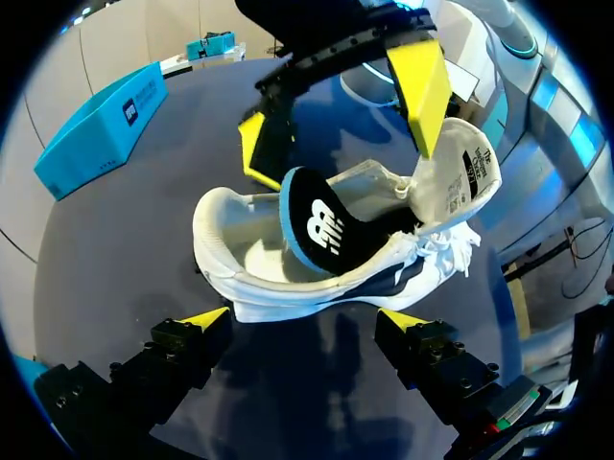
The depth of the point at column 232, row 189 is 9.8 in.
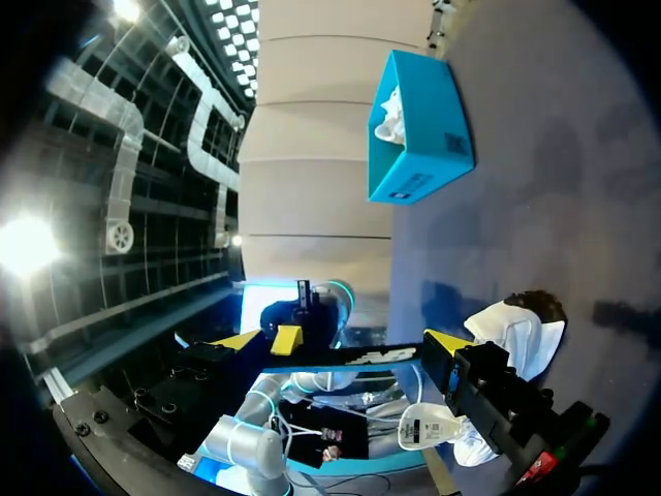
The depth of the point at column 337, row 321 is 13.5 in.
